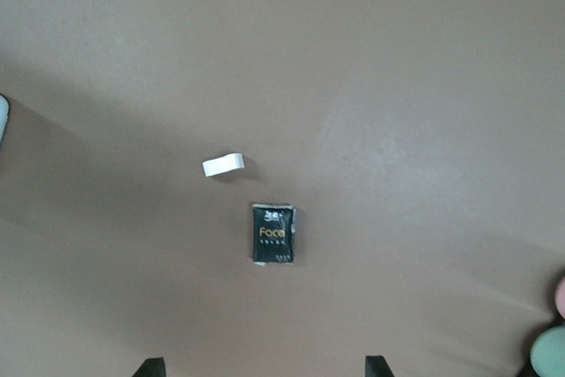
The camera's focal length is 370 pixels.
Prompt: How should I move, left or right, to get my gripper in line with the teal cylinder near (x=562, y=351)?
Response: Right.

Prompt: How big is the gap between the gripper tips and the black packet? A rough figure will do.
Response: Approx. 31 cm.

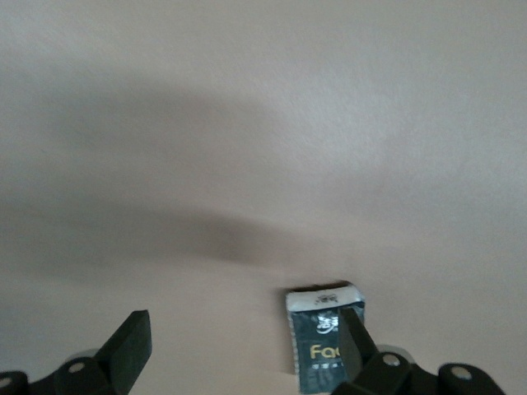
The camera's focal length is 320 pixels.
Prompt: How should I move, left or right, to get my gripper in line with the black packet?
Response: Right.

